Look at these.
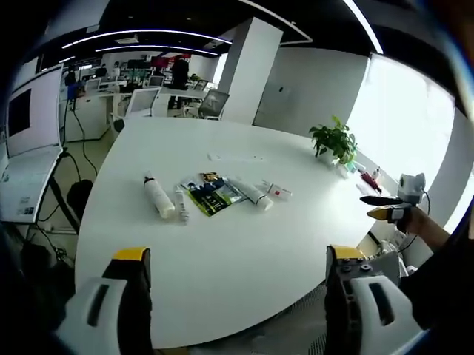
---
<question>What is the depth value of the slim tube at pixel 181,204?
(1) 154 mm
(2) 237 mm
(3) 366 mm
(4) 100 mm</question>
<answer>3</answer>
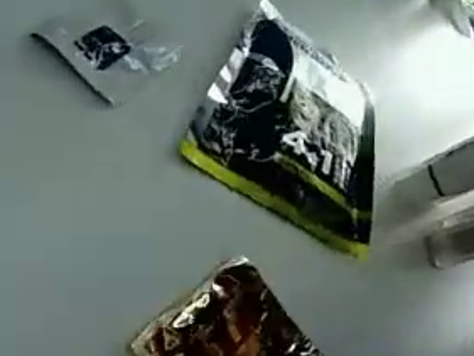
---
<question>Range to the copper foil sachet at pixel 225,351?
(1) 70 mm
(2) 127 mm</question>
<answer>2</answer>
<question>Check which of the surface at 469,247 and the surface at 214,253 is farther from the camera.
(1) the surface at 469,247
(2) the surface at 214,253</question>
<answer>1</answer>
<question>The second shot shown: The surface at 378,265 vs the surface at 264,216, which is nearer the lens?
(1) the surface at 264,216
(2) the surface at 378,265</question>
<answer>1</answer>
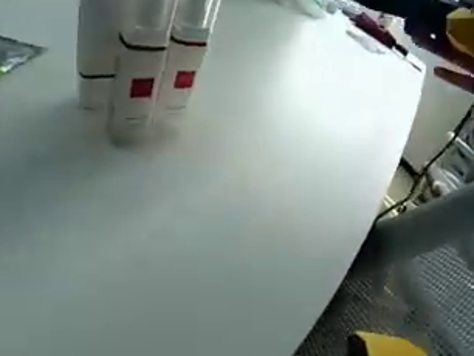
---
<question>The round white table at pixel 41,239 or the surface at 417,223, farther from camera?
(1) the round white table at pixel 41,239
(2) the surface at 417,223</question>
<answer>2</answer>
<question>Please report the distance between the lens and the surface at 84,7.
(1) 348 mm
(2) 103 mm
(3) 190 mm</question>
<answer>3</answer>
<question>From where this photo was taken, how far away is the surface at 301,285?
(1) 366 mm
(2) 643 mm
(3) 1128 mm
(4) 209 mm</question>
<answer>4</answer>
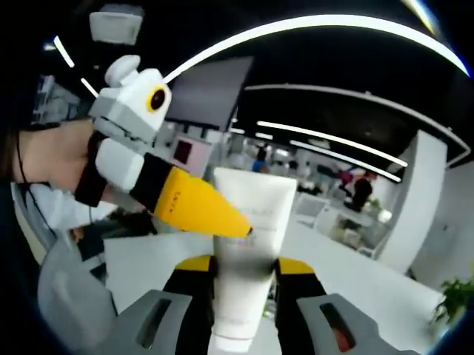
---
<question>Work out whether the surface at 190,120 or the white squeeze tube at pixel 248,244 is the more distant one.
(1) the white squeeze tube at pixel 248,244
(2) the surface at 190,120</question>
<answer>2</answer>
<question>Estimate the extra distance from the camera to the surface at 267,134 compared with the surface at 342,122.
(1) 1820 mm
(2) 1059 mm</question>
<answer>1</answer>
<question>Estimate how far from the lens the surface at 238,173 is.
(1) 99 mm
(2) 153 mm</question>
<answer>1</answer>
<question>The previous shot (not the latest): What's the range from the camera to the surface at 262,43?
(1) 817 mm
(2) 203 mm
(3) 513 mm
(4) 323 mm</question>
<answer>3</answer>
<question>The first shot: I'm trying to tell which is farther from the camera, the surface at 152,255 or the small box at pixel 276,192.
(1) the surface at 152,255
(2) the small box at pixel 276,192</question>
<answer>2</answer>
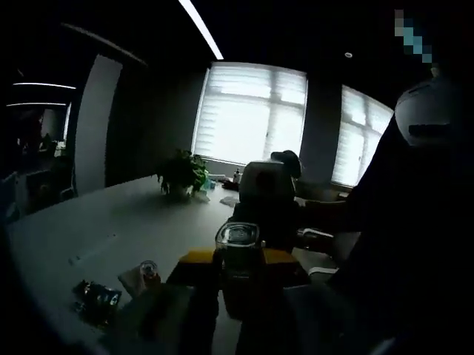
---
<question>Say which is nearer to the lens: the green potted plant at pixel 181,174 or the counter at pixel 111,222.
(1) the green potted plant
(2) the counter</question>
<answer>2</answer>
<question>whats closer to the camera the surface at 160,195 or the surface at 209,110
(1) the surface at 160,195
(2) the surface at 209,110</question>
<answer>1</answer>
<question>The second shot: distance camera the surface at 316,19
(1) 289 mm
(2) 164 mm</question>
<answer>1</answer>
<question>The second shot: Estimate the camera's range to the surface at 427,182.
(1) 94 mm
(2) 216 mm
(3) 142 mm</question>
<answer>2</answer>
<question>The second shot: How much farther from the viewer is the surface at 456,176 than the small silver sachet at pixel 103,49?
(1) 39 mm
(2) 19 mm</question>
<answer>1</answer>
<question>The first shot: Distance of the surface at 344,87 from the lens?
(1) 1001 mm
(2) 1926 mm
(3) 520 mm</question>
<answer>2</answer>
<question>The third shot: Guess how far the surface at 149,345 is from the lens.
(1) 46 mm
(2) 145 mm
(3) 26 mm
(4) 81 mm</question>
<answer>2</answer>
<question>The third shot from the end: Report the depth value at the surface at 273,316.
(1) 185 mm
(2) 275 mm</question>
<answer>1</answer>
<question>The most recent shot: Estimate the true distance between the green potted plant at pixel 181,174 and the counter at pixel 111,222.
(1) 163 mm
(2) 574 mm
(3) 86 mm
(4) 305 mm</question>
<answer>2</answer>
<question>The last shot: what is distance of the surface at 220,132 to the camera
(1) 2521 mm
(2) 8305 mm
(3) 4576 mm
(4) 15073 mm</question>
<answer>1</answer>
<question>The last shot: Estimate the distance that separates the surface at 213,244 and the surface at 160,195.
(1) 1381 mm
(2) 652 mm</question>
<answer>2</answer>
